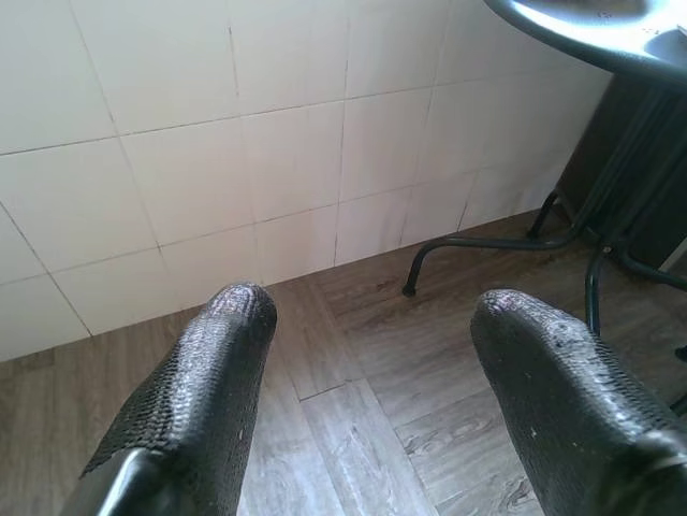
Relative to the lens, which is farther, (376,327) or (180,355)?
(376,327)

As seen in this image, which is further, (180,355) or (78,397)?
(78,397)

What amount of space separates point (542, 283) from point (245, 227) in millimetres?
711

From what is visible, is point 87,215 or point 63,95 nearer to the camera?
point 63,95

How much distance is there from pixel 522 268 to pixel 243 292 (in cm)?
108.4

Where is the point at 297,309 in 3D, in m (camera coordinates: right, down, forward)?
(-0.106, 0.104, 0.949)

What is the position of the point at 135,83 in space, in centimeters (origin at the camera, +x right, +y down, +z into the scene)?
(-28.5, -24.1, 58.1)

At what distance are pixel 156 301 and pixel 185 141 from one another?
371 millimetres

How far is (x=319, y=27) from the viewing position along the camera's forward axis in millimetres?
632

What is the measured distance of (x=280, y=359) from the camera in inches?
33.96

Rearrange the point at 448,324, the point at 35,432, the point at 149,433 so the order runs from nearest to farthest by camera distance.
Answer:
the point at 149,433, the point at 35,432, the point at 448,324

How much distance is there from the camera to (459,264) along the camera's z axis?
1068 millimetres

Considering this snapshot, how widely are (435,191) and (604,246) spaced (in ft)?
1.235

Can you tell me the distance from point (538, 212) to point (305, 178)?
76.8 cm

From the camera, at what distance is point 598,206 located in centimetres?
75.5

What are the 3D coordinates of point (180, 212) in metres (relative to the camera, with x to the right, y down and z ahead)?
(-0.291, -0.086, 0.759)

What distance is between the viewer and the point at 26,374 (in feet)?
2.695

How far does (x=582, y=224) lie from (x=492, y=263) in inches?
12.66

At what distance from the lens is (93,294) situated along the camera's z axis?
2.645 ft

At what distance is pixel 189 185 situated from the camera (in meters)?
0.728

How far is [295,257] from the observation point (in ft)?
3.167

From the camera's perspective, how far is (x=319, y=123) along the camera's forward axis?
2.458 feet

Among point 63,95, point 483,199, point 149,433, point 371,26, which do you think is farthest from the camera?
point 483,199
